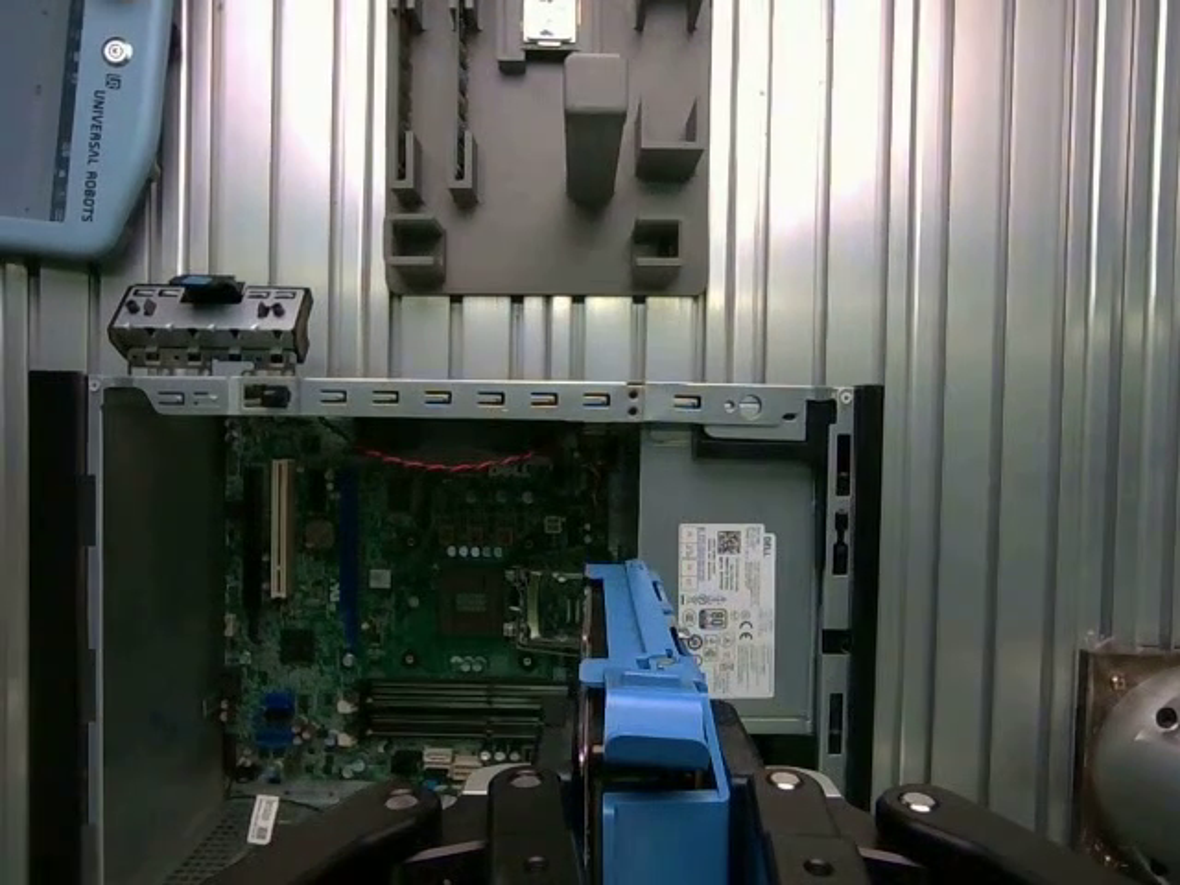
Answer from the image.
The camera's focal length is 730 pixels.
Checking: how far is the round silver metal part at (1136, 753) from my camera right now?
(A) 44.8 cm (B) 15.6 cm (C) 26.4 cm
A
